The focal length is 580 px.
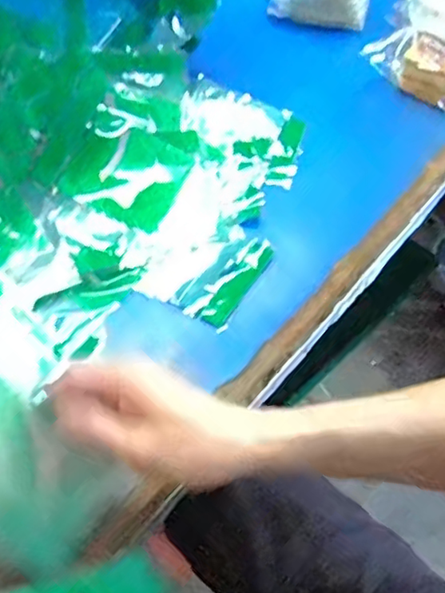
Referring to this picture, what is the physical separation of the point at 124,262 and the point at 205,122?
196 mm

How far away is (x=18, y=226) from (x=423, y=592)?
476mm

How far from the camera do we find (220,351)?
50.8 cm

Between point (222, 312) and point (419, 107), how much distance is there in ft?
1.261

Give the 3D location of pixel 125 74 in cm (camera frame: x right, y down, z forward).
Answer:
(-10.3, -23.0, 63.2)

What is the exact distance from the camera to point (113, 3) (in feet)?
2.130

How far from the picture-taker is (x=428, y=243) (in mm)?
1502

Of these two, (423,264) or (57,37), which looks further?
(423,264)

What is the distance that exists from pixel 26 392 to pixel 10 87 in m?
0.300

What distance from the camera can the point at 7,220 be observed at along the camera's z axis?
525 mm

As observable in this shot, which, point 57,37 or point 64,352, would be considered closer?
point 64,352

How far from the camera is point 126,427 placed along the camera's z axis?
331mm

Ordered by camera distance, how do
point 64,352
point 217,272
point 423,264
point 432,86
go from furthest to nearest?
point 423,264
point 432,86
point 217,272
point 64,352

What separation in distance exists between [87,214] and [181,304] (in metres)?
0.126

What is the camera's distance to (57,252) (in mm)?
532

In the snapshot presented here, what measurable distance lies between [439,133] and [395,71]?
0.294ft

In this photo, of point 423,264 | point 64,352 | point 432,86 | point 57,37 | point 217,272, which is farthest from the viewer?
point 423,264

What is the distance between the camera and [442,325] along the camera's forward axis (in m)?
1.402

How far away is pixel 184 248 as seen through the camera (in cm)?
55.9

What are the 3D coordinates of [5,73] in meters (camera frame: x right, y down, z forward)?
(-0.209, -0.212, 0.573)

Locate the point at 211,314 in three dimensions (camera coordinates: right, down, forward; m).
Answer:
(-0.011, 0.017, 0.523)

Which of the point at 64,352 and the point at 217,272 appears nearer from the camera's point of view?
the point at 64,352

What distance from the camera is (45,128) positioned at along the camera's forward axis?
0.569 m
